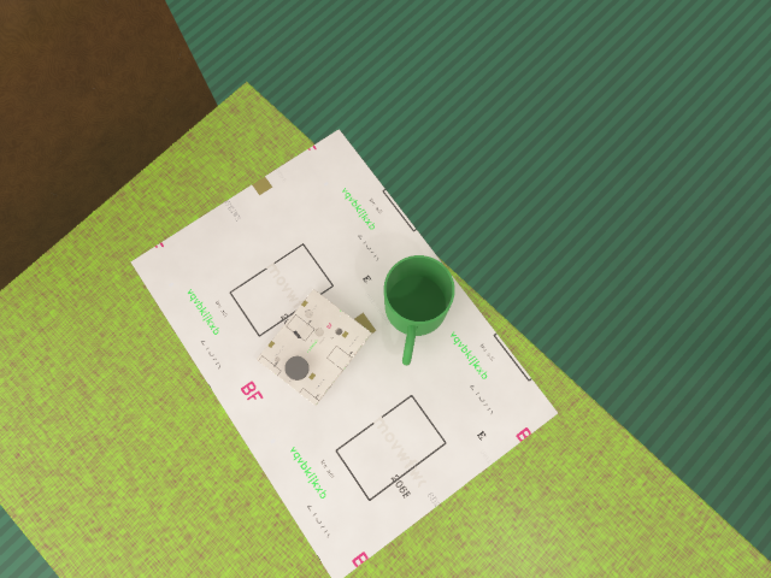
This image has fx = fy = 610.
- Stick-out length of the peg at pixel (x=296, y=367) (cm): 0.8 centimeters
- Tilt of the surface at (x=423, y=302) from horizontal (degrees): 0 degrees
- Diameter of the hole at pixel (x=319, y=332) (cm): 1.0 centimeters
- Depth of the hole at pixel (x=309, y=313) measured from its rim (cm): 0.3 centimeters
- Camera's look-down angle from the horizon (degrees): 75 degrees
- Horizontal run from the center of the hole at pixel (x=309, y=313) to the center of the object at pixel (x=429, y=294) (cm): 12.7 centimeters
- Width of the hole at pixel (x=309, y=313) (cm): 1.0 centimeters
